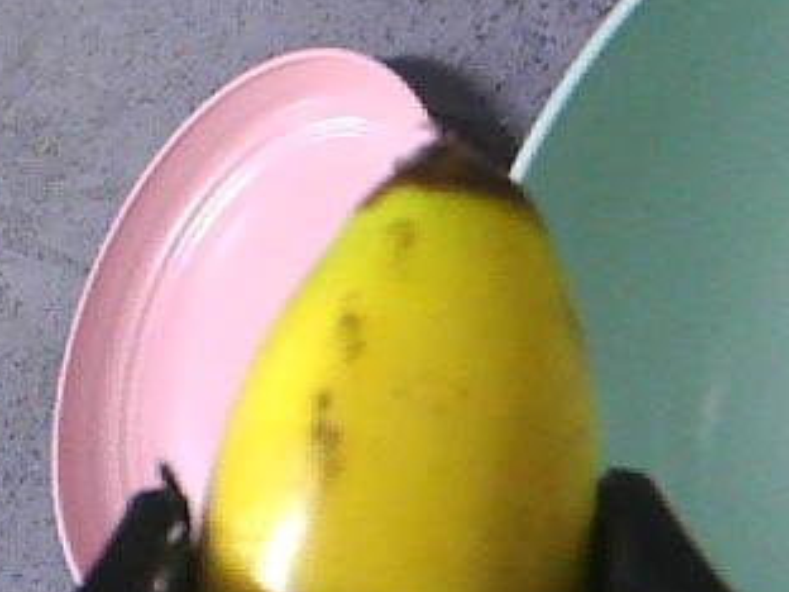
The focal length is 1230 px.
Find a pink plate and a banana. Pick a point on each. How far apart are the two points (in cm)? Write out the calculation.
Pink plate: at (251, 188), depth: about 44.9 cm
Banana: at (390, 580), depth: about 9.2 cm
Gap across the image: about 5.4 cm
Depth gap = 44.9 - 9.2 = 35.7 cm
Straight-line distance = sqrt(gap across the image^2 + depth gap^2) = sqrt(5.4^2 + 35.7^2) = 36.1 cm
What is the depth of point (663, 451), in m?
0.235
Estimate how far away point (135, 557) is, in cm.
10.1
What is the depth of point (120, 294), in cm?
46.5
